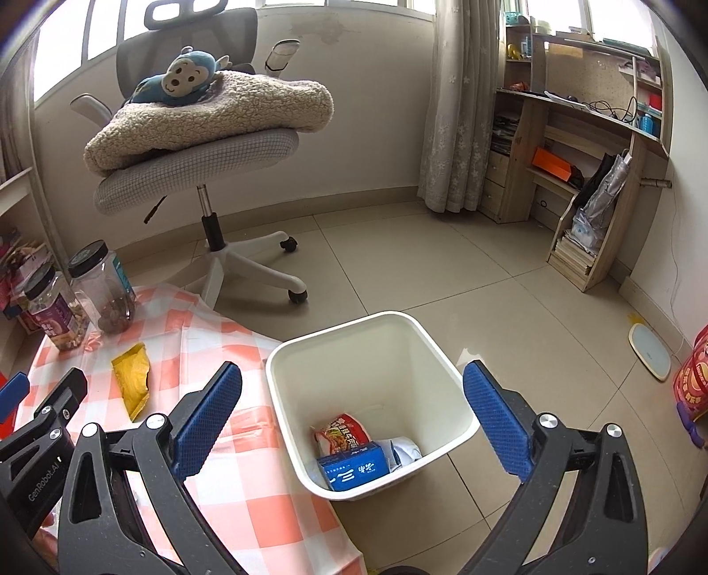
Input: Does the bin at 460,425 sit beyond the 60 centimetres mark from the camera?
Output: no
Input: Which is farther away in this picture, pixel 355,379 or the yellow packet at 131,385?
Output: pixel 355,379
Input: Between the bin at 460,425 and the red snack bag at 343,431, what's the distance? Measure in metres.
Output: 0.244 metres
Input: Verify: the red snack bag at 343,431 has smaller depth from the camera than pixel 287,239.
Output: yes
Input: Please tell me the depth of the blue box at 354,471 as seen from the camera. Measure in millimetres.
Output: 377 millimetres
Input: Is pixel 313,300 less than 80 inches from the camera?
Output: yes
